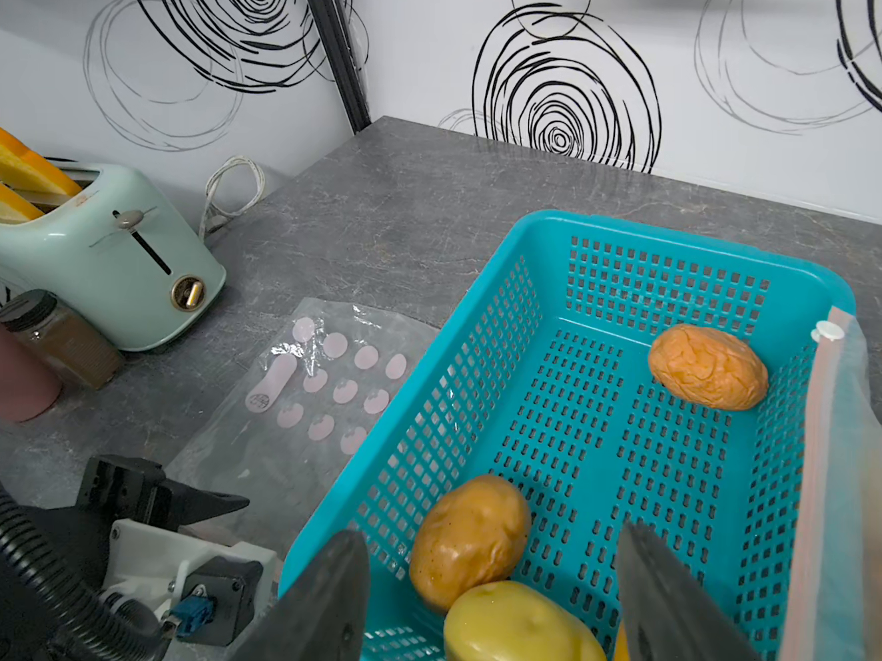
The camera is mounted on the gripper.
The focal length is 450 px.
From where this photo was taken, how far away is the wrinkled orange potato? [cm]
approx. 35.3 centimeters
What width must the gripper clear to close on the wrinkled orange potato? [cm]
approx. 5.8 centimeters
